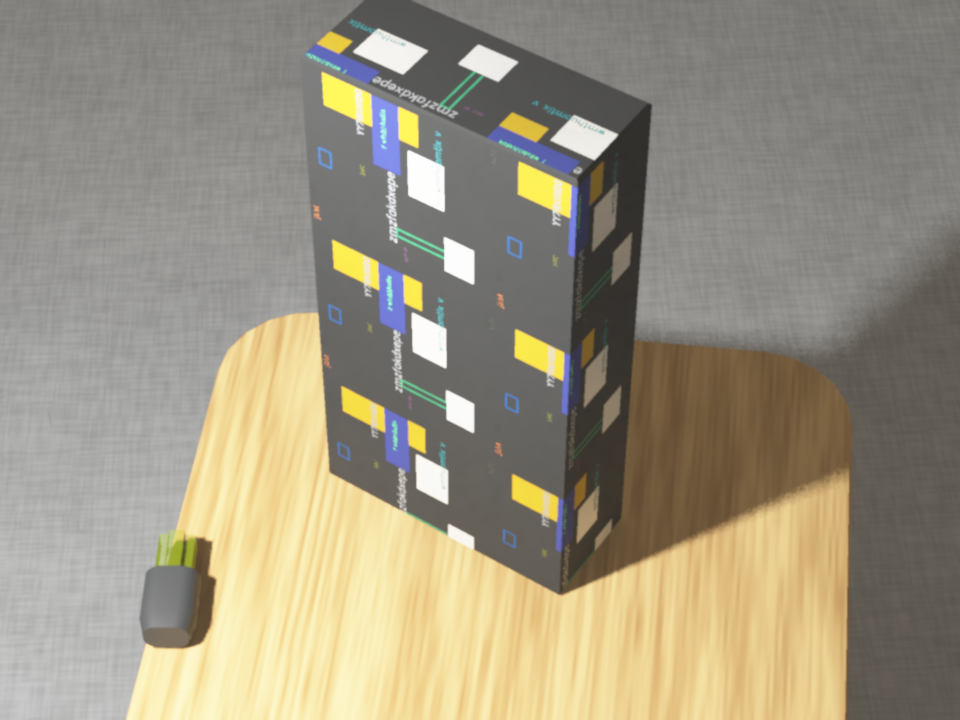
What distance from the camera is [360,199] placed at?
0.673m

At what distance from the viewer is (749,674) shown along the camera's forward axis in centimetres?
72.6

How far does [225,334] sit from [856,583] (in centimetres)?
31.8

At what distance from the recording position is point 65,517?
1030 millimetres

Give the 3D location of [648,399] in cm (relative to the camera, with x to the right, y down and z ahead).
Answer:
(5.8, 1.4, 80.3)

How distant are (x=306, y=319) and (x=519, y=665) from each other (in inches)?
6.53

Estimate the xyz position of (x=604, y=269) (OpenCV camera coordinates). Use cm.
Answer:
(3.5, -2.5, 65.7)

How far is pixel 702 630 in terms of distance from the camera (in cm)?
73.7

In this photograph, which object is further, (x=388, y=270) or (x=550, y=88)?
(x=388, y=270)

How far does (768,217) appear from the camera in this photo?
1160mm

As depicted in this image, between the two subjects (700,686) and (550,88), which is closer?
(550,88)

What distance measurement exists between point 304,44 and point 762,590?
58.6 cm

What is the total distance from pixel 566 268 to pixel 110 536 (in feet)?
1.442

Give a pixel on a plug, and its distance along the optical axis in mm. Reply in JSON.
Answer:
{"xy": [171, 592], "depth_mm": 730}

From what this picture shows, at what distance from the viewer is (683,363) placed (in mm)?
814

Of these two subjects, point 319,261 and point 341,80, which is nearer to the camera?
point 341,80

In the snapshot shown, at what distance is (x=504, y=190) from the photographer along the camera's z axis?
63.2 cm

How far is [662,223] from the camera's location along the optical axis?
115.7 centimetres
